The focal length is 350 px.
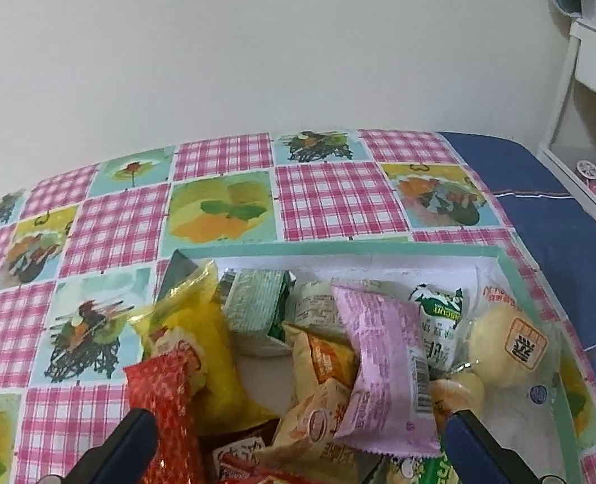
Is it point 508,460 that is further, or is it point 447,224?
point 447,224

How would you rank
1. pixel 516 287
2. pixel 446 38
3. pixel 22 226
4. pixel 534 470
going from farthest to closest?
1. pixel 446 38
2. pixel 22 226
3. pixel 516 287
4. pixel 534 470

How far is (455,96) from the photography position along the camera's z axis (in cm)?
46.2

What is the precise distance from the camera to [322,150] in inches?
16.84

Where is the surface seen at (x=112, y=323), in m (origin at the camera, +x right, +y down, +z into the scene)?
(-0.161, 0.064, 0.262)

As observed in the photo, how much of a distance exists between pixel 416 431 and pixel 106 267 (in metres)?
0.308

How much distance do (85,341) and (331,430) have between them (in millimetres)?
223

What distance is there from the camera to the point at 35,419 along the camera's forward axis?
0.638 ft

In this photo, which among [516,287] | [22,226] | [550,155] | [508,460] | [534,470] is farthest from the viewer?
[550,155]

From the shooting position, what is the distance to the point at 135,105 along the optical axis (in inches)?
16.08

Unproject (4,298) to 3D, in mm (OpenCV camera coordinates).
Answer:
(-337, 44, 288)

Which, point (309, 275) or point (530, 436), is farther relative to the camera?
point (309, 275)

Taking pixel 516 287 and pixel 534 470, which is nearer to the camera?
pixel 534 470

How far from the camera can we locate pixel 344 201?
0.355 metres

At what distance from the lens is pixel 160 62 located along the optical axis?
381 mm

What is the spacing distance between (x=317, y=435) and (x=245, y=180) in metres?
0.294

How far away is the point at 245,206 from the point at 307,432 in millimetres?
246

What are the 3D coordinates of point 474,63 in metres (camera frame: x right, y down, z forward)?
(0.261, -0.287, 0.429)

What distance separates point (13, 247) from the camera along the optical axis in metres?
0.342

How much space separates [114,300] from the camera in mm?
281

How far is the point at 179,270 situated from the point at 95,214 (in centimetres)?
17.8

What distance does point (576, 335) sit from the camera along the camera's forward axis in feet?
0.775

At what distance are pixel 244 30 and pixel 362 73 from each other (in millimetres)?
166
